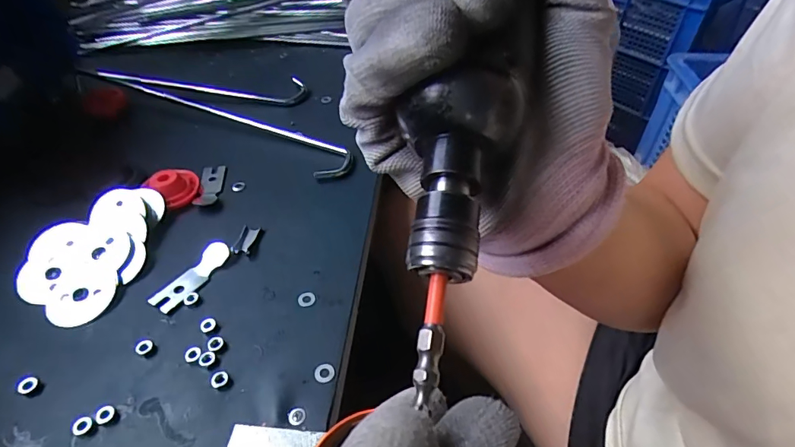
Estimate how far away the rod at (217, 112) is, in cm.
46.9
